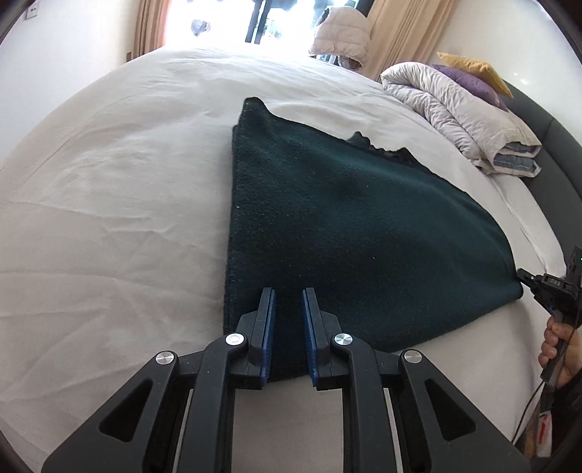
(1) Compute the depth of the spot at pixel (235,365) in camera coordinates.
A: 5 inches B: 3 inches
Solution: B
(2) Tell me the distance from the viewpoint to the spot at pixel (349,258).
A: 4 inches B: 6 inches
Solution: B
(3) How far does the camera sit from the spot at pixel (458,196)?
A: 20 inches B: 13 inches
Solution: B
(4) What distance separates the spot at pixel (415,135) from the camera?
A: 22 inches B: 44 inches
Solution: A
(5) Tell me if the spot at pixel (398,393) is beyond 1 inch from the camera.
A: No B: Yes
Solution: B
